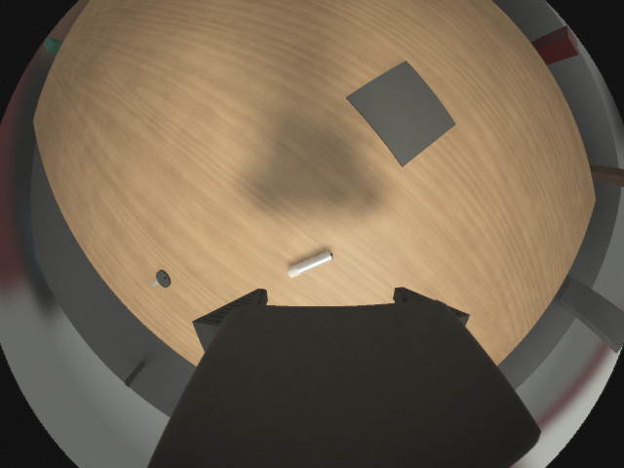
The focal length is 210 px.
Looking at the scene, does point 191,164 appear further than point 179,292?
No

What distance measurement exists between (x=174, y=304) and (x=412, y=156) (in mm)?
333

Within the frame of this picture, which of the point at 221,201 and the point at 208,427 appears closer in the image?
the point at 208,427

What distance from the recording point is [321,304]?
0.209 metres

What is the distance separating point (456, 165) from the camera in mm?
162

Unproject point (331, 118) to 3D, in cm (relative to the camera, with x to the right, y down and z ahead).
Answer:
(1.8, -10.1, 16.0)

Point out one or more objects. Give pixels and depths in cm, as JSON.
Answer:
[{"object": "tile", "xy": [402, 111], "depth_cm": 15.1}, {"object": "key", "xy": [162, 279], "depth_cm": 21.2}, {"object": "battery", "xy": [310, 263], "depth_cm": 18.6}]

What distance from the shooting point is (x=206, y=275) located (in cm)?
20.9

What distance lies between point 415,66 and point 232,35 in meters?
0.194

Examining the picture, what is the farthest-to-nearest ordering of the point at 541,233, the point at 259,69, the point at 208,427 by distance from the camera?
the point at 541,233
the point at 259,69
the point at 208,427

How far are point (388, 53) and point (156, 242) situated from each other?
332mm

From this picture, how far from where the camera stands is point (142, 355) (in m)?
1.388

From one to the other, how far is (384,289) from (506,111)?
268 millimetres

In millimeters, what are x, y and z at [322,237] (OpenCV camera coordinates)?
(9, 3, 190)

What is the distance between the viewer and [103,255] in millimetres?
219

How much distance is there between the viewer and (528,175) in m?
0.152

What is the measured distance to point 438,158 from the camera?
0.162m

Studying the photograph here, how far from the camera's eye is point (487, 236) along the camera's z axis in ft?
0.586
